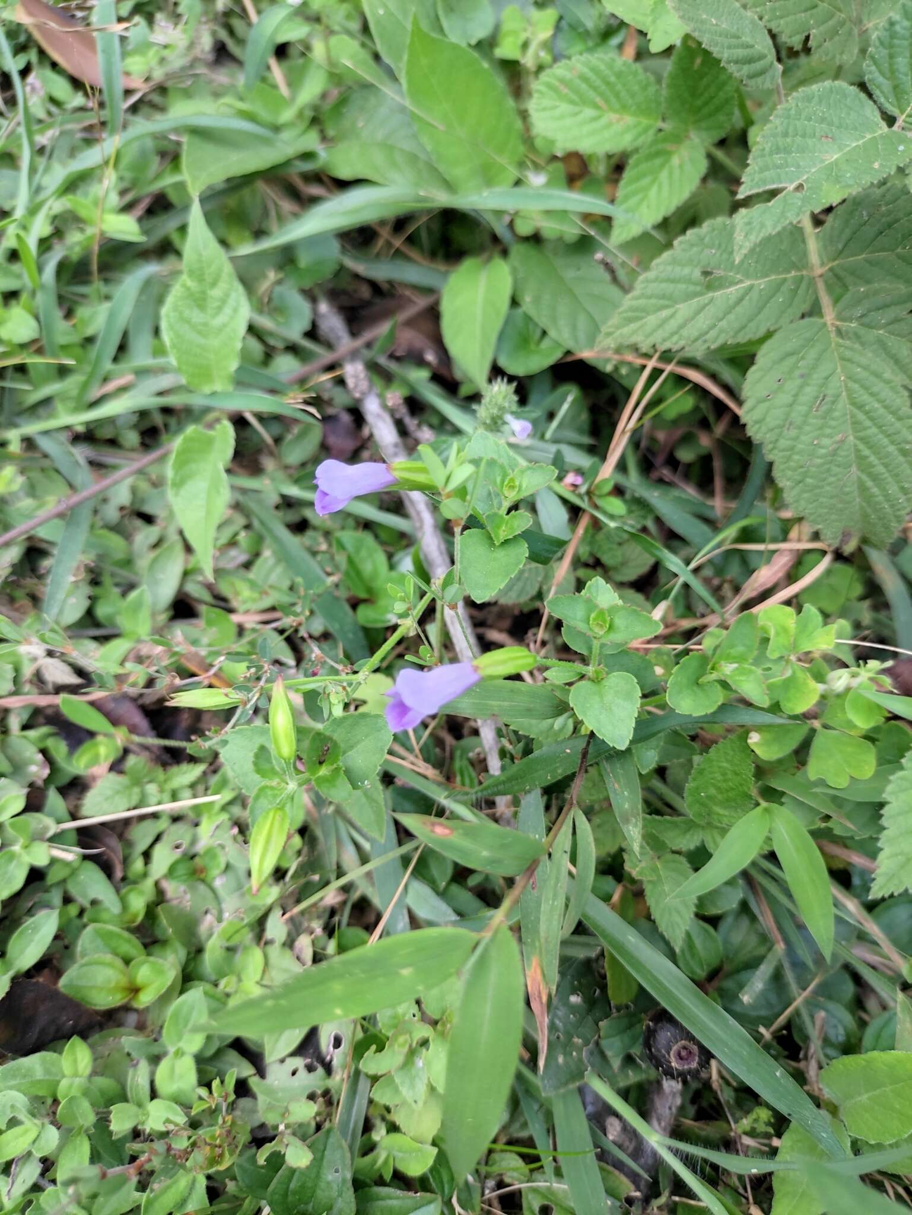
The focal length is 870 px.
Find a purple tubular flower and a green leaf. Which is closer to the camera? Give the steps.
Purple tubular flower: at (427, 693), depth ≈ 14.8 cm
Green leaf: at (599, 748), depth ≈ 19.7 cm
Comparison: 14.8 < 19.7
Closer: purple tubular flower
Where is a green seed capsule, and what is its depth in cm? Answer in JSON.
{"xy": [281, 723], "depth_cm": 15.9}
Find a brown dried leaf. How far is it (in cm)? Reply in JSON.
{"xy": [539, 1006], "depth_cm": 17.3}
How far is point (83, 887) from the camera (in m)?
0.227
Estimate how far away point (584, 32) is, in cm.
26.0
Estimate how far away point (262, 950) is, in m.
0.219
